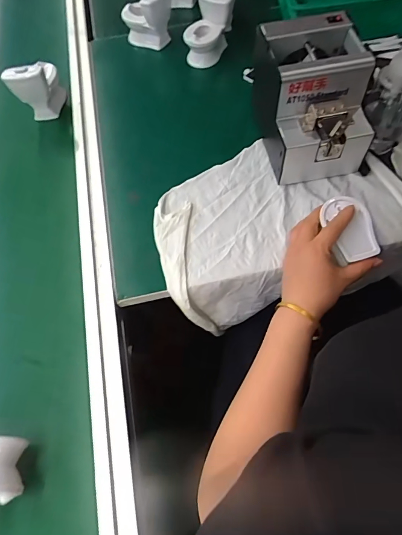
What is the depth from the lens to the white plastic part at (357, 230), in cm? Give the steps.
Opposite edges: (338, 197), (358, 261)
True span across the view ≈ 8.6 cm
Span in pixels = √((358 - 338)² + (261 - 197)²) = 67 px
Focal length ≈ 360 px
Depth = focal length · true span / span in pixels = 360 · 8.6 / 67 = 46.2 cm
